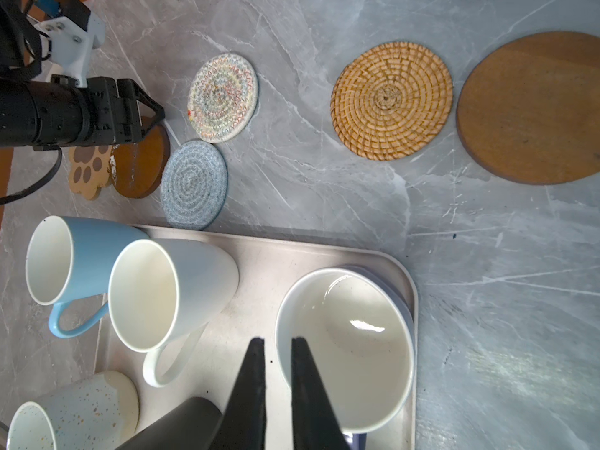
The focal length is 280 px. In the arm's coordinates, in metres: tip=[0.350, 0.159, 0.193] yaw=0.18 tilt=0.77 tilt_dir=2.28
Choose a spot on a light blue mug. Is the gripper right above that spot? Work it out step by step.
Light blue mug: at (75, 248)
Spot straight below the gripper: (365, 285)
Error right in the picture ≈ -0.254 m
Error up in the picture ≈ 0.031 m
Picture right, in the arm's axes = (cos(yaw), sin(yaw)) = (cos(0.18), sin(0.18)) = (0.984, 0.179)
Picture up, in the arm's axes = (-sin(yaw), cos(yaw)) = (-0.179, 0.984)
Move = error right · picture right + error up · picture up = -0.254 · (0.984, 0.179) + 0.031 · (-0.179, 0.984) = (-0.255, -0.015) m
New position = tip + move = (0.350, 0.159) + (-0.255, -0.015) = (0.095, 0.144) m
Distance to move = √((-0.255)² + (-0.015)²) = 0.255 m
Lined up (within 0.02 m)? 0.255 ≥ 0.02, so no
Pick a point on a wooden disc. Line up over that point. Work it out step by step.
Wooden disc: at (555, 106)
Spot straight below the gripper: (365, 285)
Error right in the picture ≈ 0.143 m
Error up in the picture ≈ 0.126 m
Picture right, in the arm's axes = (cos(yaw), sin(yaw)) = (cos(0.18), sin(0.18)) = (0.984, 0.179)
Picture up, in the arm's axes = (-sin(yaw), cos(yaw)) = (-0.179, 0.984)
Move = error right · picture right + error up · picture up = 0.143 · (0.984, 0.179) + 0.126 · (-0.179, 0.984) = (0.118, 0.150) m
New position = tip + move = (0.350, 0.159) + (0.118, 0.150) = (0.468, 0.309) m
Distance to move = √(0.118² + 0.150²) = 0.191 m
Lined up already (within 0.02 m)? 0.191 ≥ 0.02, so no
